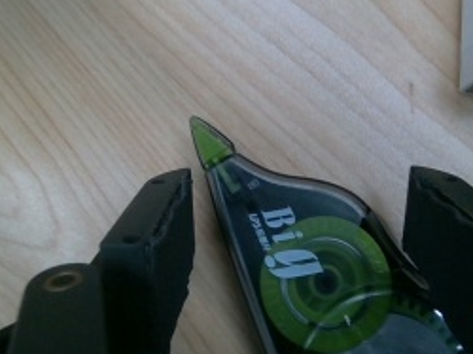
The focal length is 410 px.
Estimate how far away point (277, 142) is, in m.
0.12
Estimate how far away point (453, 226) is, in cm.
7.3
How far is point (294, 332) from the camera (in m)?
0.08
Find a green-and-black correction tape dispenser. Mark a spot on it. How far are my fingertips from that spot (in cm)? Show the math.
Where the fingertips would meet: at (298, 192), depth ~ 11.2 cm
Green-and-black correction tape dispenser: at (356, 337), depth ~ 8.2 cm
Ahead = object depth - fingertip depth = 8.2 - 11.2 = -3.0 cm
Right of the fingertips ~ 0.9 cm
Down from the fingertips ~ 2.7 cm
Straight-line distance = sqrt(ahead**2 + right**2 + down**2) = sqrt((-3.0)**2 + 0.9**2 + 2.7**2) = 4.1 cm
